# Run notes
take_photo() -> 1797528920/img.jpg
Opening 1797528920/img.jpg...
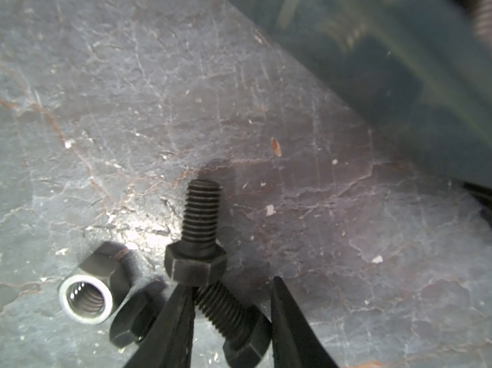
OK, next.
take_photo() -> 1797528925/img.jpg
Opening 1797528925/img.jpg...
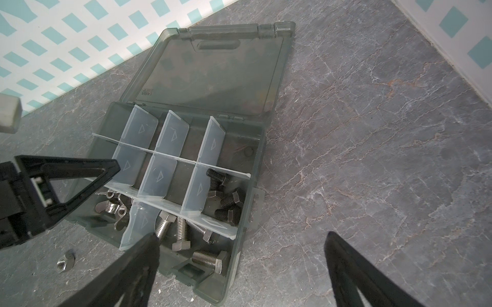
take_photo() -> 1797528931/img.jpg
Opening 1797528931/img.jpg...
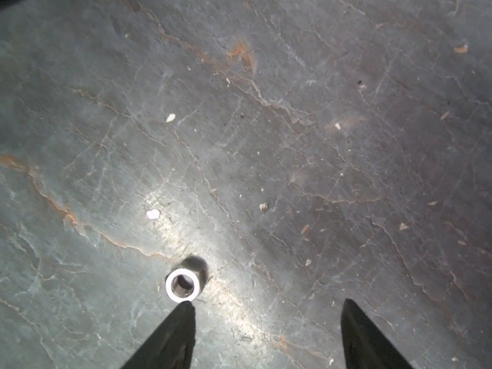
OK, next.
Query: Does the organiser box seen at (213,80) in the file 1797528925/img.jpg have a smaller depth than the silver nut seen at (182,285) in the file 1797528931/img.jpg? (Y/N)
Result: N
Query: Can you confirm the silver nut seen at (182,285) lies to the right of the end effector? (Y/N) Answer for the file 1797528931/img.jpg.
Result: N
